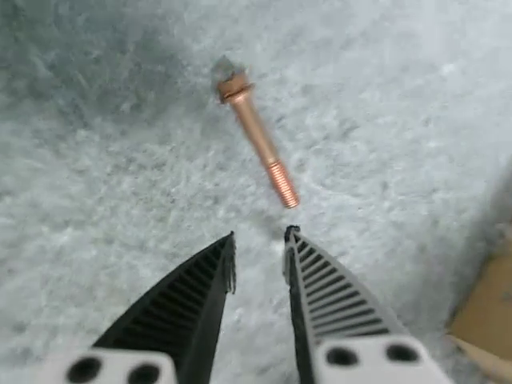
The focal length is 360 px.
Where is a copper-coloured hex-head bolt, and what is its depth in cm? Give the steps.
Location: (234, 87)
Edge pixels: (217, 62), (295, 189)
Span in pixels = sqrt((295 - 217)^2 + (189 - 62)^2) = 149 px
True span ≈ 7.8 cm
Distance from the camera = focal length * true span / span in pixels = 360 * 7.8 / 149 = 18.8 cm
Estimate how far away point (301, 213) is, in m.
0.205
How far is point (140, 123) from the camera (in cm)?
17.1
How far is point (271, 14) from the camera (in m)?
0.200
